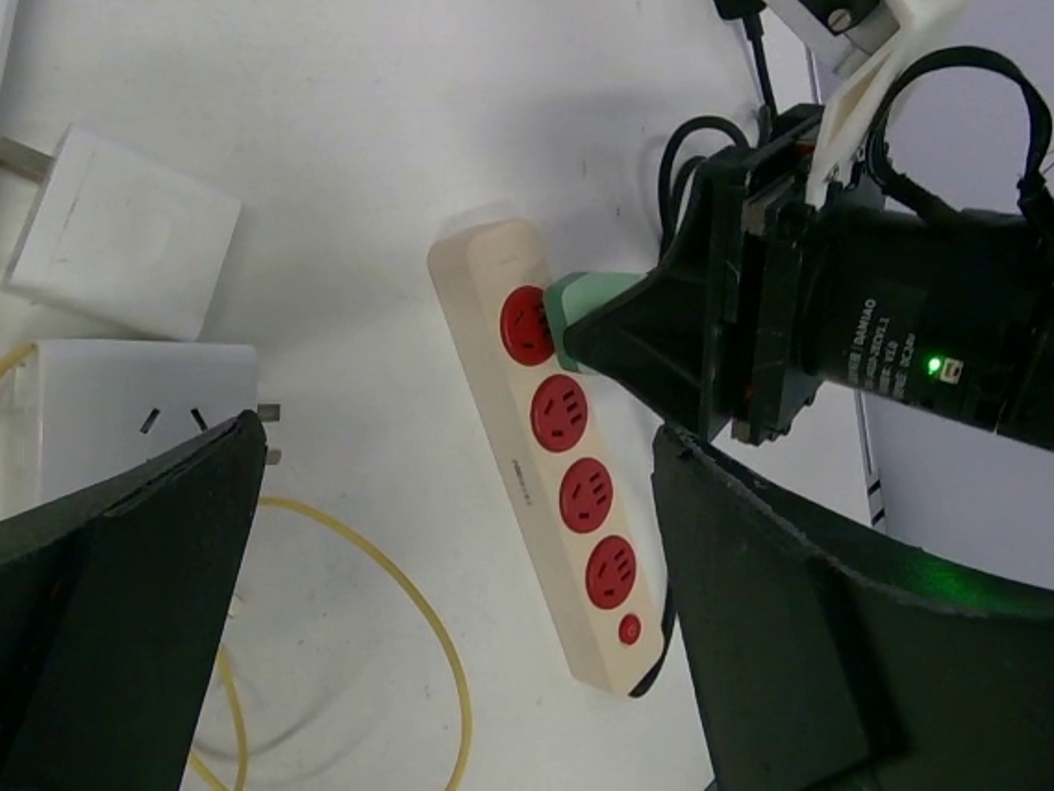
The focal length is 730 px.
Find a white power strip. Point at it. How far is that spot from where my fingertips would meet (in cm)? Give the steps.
Where the fingertips would meet: pixel (455, 437), depth ≈ 14.9 cm
White power strip: pixel (489, 271), depth ≈ 32.1 cm
Forward = object depth − fingertip depth = 32.1 − 14.9 = 17.2 cm
Right of the fingertips ≈ 0.8 cm
Down from the fingertips ≈ -5.3 cm
Straight-line distance = √(forward² + right² + down²) = √(17.2² + 0.8² + (-5.3)²) = 18.0 cm
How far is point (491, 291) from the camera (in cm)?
32.2
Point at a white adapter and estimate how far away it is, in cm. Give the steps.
Location: (126, 239)
Edges: (75, 308), (126, 149)
Size in the image = √((126 − 75)² + (308 − 149)²) = 167 px
Real size ≈ 5.2 cm
Distance from the camera = focal length × real size ÷ size in the image = 730 × 5.2 ÷ 167 = 22.7 cm
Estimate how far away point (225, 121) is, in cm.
27.5
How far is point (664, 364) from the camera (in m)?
0.269
